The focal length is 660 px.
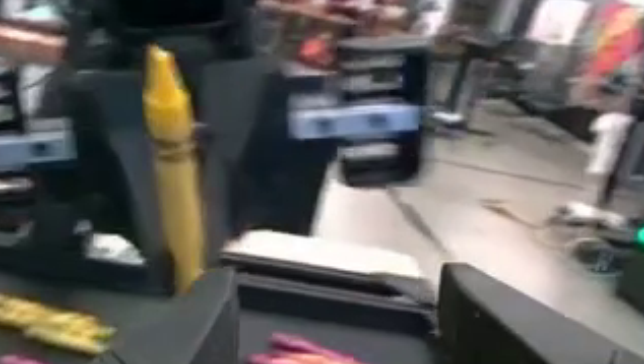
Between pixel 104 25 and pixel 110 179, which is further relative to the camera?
pixel 104 25

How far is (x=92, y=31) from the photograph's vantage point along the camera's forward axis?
0.767 feet

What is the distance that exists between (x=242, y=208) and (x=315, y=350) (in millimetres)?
374

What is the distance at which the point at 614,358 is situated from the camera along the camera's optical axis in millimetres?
76

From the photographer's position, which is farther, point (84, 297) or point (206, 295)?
point (84, 297)

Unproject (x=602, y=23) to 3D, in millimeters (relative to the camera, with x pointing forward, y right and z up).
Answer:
(4952, 2022, 1147)

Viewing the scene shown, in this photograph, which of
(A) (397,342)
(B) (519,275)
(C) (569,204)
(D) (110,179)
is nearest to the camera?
(D) (110,179)

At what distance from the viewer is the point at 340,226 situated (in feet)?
11.002

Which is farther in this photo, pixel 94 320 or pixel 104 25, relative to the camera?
pixel 94 320

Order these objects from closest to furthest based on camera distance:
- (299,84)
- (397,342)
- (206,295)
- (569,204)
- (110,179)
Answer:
1. (206,295)
2. (110,179)
3. (299,84)
4. (397,342)
5. (569,204)

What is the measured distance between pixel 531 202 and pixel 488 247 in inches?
39.70

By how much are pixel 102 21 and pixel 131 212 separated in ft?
0.265

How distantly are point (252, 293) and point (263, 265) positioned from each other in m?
0.054

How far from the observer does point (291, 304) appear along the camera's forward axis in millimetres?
617

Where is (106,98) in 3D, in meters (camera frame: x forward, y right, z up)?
(0.208, -0.070, 0.027)

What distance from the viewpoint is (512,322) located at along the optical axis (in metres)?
0.085

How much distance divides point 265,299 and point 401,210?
3.295 metres

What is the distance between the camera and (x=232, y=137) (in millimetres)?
209

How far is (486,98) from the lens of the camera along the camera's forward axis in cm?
537.0

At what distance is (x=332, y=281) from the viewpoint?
679mm

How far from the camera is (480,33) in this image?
524.6cm

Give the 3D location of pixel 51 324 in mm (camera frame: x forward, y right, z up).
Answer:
(487, -207, -109)

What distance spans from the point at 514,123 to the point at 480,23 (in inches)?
32.47
